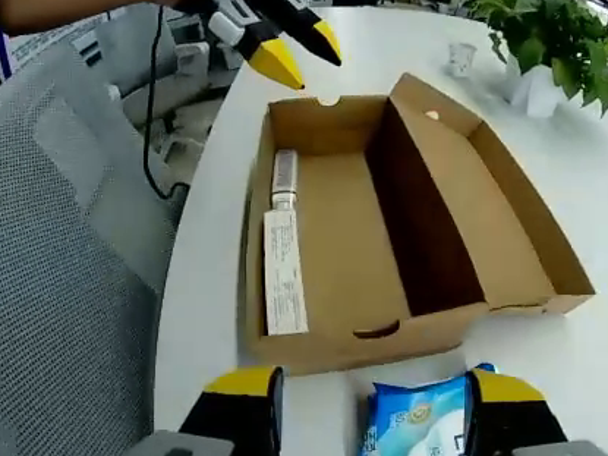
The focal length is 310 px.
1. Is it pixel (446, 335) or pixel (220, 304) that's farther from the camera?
pixel (220, 304)
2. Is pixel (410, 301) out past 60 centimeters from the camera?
No.
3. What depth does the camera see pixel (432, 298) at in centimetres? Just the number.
24.5
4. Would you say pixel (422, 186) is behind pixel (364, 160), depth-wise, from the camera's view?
No.
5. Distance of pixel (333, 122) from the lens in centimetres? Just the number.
38.1
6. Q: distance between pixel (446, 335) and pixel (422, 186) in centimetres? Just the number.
13.9
